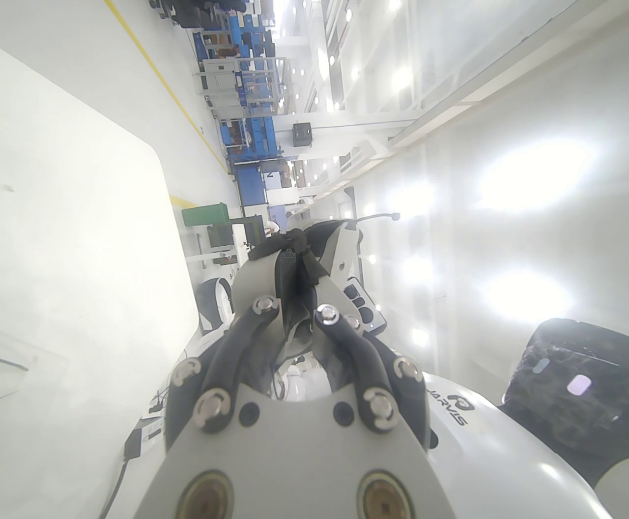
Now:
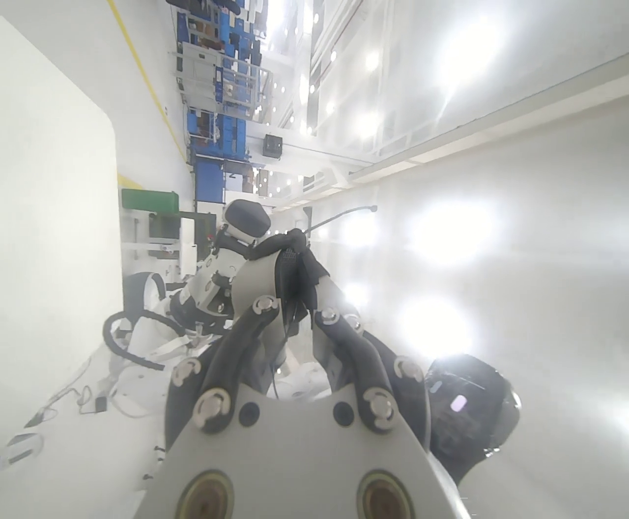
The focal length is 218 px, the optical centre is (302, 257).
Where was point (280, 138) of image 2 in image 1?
[308, 124]
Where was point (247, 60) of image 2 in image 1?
[262, 54]
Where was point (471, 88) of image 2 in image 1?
out of view
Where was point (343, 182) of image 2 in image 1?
[382, 150]
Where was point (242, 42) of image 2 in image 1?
[254, 38]
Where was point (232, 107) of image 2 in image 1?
[257, 107]
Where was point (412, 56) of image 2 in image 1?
out of view
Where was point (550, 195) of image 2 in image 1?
out of view
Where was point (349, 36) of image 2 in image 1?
out of view
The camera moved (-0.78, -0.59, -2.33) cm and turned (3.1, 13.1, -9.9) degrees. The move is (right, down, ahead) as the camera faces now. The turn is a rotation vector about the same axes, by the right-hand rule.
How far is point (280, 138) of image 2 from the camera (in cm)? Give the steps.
Same point in image 1: (308, 124)
Lens distortion: small
Corrected for the turn = (308, 124) rotated by (-3.1, -13.1, 9.9) degrees = (280, 137)
Disparity in y = 137 - 138 = -1 px, too small to triangulate
Estimated depth ≈ 427.3 cm
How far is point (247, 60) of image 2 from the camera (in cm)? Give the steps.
Same point in image 1: (262, 54)
Lens distortion: small
Corrected for the turn = (262, 54) rotated by (-3.1, -13.1, 9.9) degrees = (247, 58)
Disparity in y = 58 - 60 = -2 px, too small to triangulate
Estimated depth ≈ 479.0 cm
